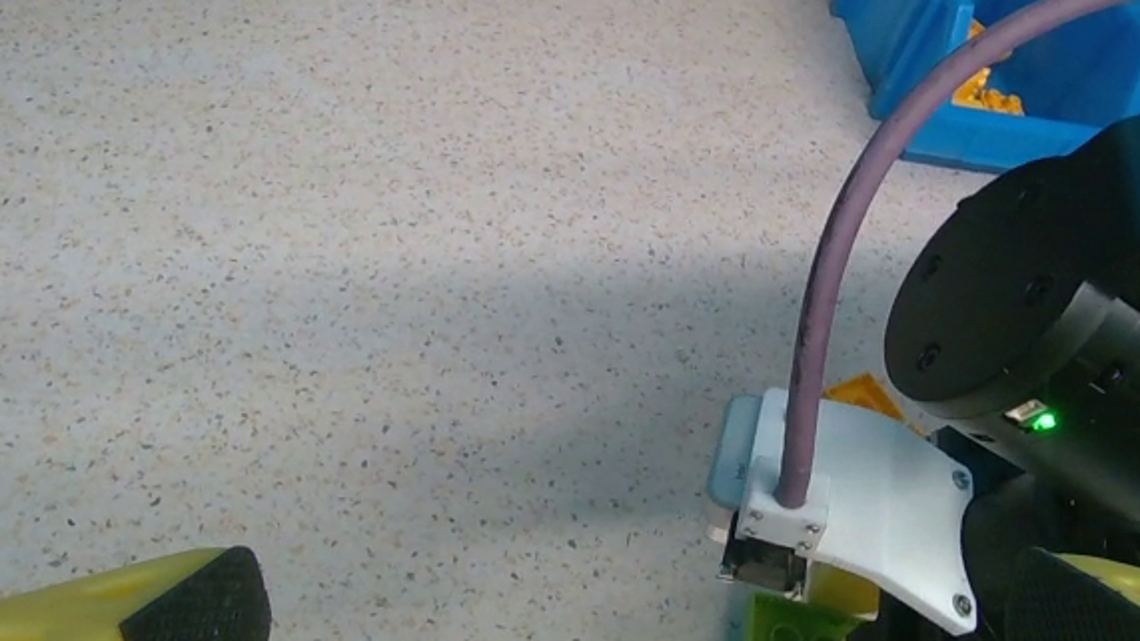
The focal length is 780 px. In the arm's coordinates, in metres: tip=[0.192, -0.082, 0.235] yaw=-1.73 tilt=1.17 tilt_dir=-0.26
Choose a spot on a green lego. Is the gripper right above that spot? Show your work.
Green lego: pixel (789, 636)
Where the gripper would land: below the picture
Error right in the picture ≈ 0.110 m
Error up in the picture ≈ 0.061 m
Picture right, in the arm's axes = (cos(yaw), sin(yaw)) = (cos(-1.73), sin(-1.73)) = (-0.159, -0.987)
Picture up, in the arm's axes = (-sin(yaw), cos(yaw)) = (0.987, -0.159)
Move = error right × picture right + error up × picture up = 0.110 × (-0.159, -0.987) + 0.061 × (0.987, -0.159) = (0.043, -0.118) m
Goal = tip + move = (0.192, -0.082) + (0.043, -0.118) = (0.235, -0.200) m
Length of the move = √(0.043² + (-0.118)²) = 0.126 m
Lined up (within 0.02 m)? 0.126 ≥ 0.02, so no
